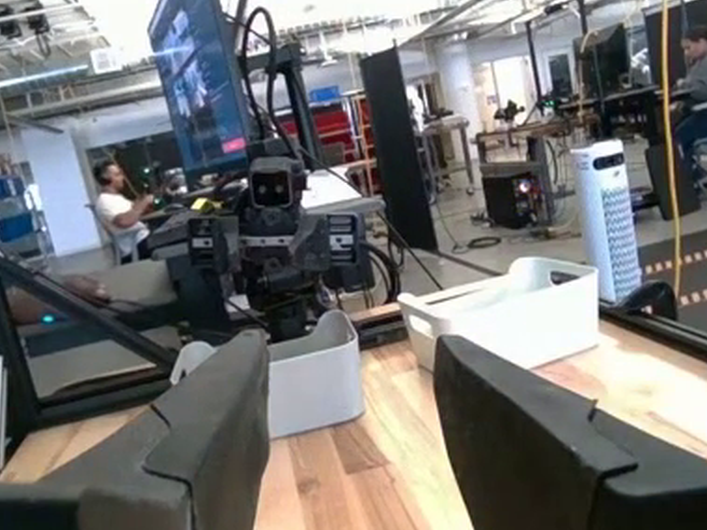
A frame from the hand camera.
Point column 77, row 183 — depth? In inches, please. Tell me briefly.
Answer:
I'd estimate 167.7 inches.
Point column 318, row 334 — depth? In inches, please. Tell me briefly.
Answer:
I'd estimate 28.0 inches.
Point column 510, row 323 — depth? In inches, please. Tell me briefly.
Answer:
I'd estimate 25.6 inches.
